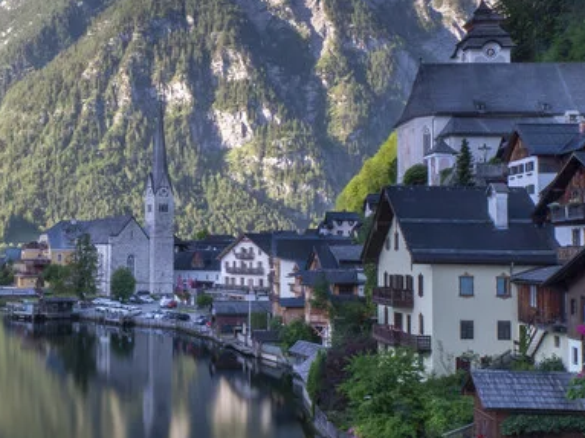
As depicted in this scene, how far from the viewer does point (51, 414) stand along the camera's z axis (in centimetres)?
4492

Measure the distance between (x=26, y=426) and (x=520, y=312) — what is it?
2308 centimetres

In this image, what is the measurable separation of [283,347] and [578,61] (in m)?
36.0

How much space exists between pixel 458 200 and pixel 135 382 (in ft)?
80.4

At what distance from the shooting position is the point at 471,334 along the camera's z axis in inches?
1466

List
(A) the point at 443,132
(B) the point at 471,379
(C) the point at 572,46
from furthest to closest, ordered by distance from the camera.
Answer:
(C) the point at 572,46, (A) the point at 443,132, (B) the point at 471,379

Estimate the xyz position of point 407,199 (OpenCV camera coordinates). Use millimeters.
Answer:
(4684, -854, 39688)

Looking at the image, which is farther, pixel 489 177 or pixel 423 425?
pixel 489 177

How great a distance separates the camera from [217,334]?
71879 millimetres

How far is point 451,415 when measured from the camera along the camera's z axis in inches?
1327

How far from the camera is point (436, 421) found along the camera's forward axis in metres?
33.8

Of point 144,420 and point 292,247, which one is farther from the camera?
point 292,247

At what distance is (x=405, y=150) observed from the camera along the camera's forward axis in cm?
7683

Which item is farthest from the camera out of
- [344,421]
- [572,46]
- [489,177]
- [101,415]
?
[572,46]

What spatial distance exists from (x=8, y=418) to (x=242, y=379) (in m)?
16.6

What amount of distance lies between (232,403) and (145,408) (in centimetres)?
468

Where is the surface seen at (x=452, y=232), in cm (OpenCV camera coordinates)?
(629, 55, 3818)

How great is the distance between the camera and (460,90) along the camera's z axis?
72.8 meters

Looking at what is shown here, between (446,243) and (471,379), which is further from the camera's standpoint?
(446,243)

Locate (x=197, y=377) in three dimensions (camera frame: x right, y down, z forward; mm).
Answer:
(-6023, 10005, 55830)

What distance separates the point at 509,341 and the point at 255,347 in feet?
93.4

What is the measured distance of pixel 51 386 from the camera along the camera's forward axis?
5231 cm

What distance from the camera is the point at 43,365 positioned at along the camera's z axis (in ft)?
197
